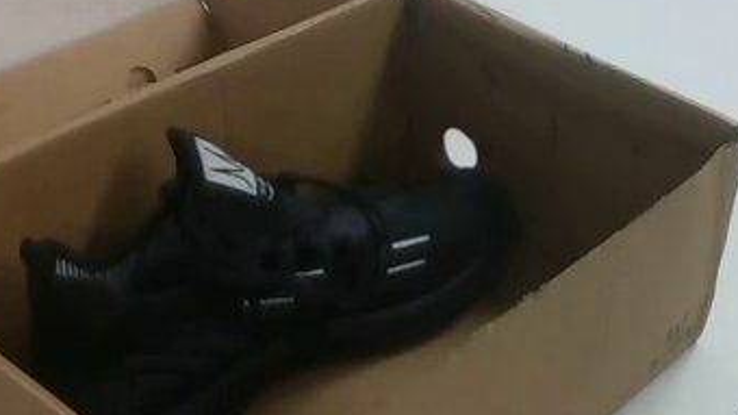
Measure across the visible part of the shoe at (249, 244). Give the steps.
True span ≈ 12.5 cm
Endpoints: (189, 133), (314, 364)
Apparent span = √((314 - 189)² + (364 - 133)²) = 263 px
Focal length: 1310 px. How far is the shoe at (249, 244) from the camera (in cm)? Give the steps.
Depth = focal length × true span / apparent span = 1310 × 12.5 / 263 = 62.3 cm
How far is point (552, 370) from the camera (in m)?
0.552
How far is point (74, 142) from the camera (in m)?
0.574
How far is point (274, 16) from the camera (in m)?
0.795
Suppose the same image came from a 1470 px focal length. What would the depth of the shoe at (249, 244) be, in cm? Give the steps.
Depth = focal length × true span / apparent span = 1470 × 12.5 / 263 = 69.9 cm
